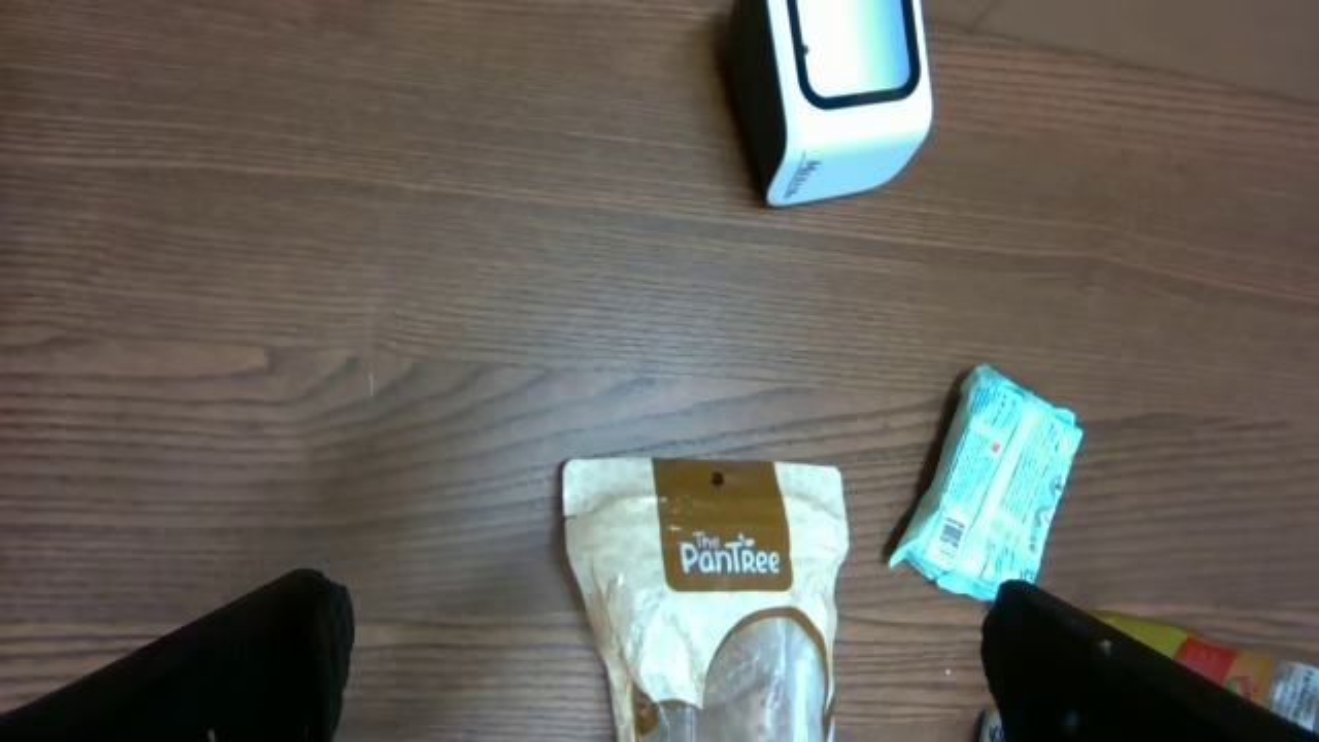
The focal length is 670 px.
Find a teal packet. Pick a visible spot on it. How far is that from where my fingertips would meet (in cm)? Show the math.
Where the fingertips would meet: at (655, 609), depth ≈ 9.5 cm
Teal packet: at (977, 532), depth ≈ 35.9 cm
Ahead = object depth − fingertip depth = 35.9 − 9.5 = 26.4 cm
Right of the fingertips ≈ 17.1 cm
Down from the fingertips ≈ 5.3 cm
Straight-line distance = √(ahead² + right² + down²) = √(26.4² + 17.1² + 5.3²) = 31.9 cm
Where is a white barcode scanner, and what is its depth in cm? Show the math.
Location: (827, 69)
Edge pixels: (734, 106), (928, 83)
Size in pixels = √((928 − 734)² + (106 − 83)²) = 195 px
Real size ≈ 10.4 cm
Distance = focal length × real size / size in pixels = 670 × 10.4 / 195 = 35.7 cm
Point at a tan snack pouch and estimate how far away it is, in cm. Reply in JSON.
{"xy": [707, 538], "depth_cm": 31.5}
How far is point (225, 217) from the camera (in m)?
0.321
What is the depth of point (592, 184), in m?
0.368
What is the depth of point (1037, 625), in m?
0.084
